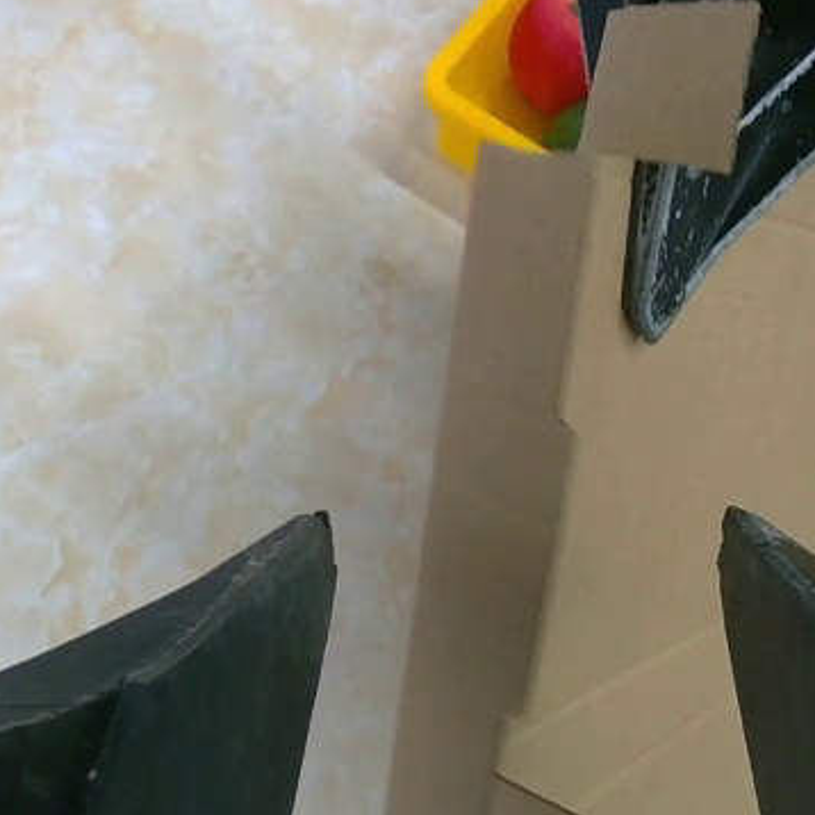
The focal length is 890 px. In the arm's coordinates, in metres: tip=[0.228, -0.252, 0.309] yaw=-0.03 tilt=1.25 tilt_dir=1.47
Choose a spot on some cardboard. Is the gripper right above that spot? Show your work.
Cardboard: pixel (574, 781)
Spot straight below the gripper: (468, 599)
Offset right in the picture ≈ 0.032 m
Offset up in the picture ≈ -0.039 m
Picture right, in the arm's axes = (cos(yaw), sin(yaw)) = (cos(-0.03), sin(-0.03)) = (1.000, -0.030)
Picture up, in the arm's axes = (-sin(yaw), cos(yaw)) = (0.030, 1.000)
Move = offset right × picture right + offset up × picture up = 0.032 × (1.000, -0.030) + (-0.039) × (0.030, 1.000) = (0.031, -0.040) m
Goal = tip + move = (0.228, -0.252) + (0.031, -0.040) = (0.259, -0.292) m
Length of the move = √(0.031² + (-0.040)²) = 0.051 m
Lined up (within 0.02 m)? 0.051 ≥ 0.02, so no
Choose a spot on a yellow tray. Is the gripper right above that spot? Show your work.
Yellow tray: pixel (483, 76)
Spot straight below the gripper: (468, 599)
Offset right in the picture ≈ 0.028 m
Offset up in the picture ≈ 0.333 m
Picture right, in the arm's axes = (cos(yaw), sin(yaw)) = (cos(-0.03), sin(-0.03)) = (1.000, -0.030)
Picture up, in the arm's axes = (-sin(yaw), cos(yaw)) = (0.030, 1.000)
Move = offset right × picture right + offset up × picture up = 0.028 × (1.000, -0.030) + 0.333 × (0.030, 1.000) = (0.038, 0.332) m
Goal = tip + move = (0.228, -0.252) + (0.038, 0.332) = (0.266, 0.080) m
Length of the move = √(0.038² + 0.332²) = 0.334 m
Lined up (within 0.02 m)? 0.334 ≥ 0.02, so no
